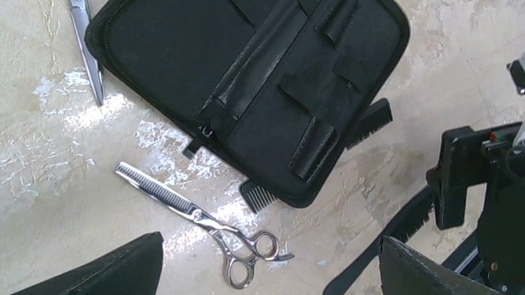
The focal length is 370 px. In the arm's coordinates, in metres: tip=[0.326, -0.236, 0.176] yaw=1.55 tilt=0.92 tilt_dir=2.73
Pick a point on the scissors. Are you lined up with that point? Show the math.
Scissors: at (174, 201)
Spot straight below the gripper: (184, 207)
Gap right in the image ~ -0.008 m
Gap up in the image ~ 0.005 m
Image right, in the arm's axes = (cos(yaw), sin(yaw)) = (cos(1.55), sin(1.55)) = (0.021, 1.000)
Image up, in the arm's axes = (-sin(yaw), cos(yaw)) = (-1.000, 0.021)
Move = gap right * image right + gap up * image up = -0.008 * (0.021, 1.000) + 0.005 * (-1.000, 0.021) = (-0.005, -0.008) m
Target = tip + move = (0.326, -0.236) + (-0.005, -0.008) = (0.321, -0.244) m
Distance to move = sqrt((-0.005)**2 + (-0.008)**2) = 0.009 m
Lined up (within 0.02 m)? 0.009 < 0.02, so yes
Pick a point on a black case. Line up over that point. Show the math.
Black case: at (265, 50)
Spot straight below the gripper: (184, 207)
Gap right in the image ~ 0.062 m
Gap up in the image ~ 0.126 m
Image right, in the arm's axes = (cos(yaw), sin(yaw)) = (cos(1.55), sin(1.55)) = (0.021, 1.000)
Image up, in the arm's axes = (-sin(yaw), cos(yaw)) = (-1.000, 0.021)
Move = gap right * image right + gap up * image up = 0.062 * (0.021, 1.000) + 0.126 * (-1.000, 0.021) = (-0.125, 0.065) m
Target = tip + move = (0.326, -0.236) + (-0.125, 0.065) = (0.201, -0.171) m
Distance to move = sqrt((-0.125)**2 + 0.065**2) = 0.141 m
Lined up before moving (within 0.02 m)? 0.141 >= 0.02, so no
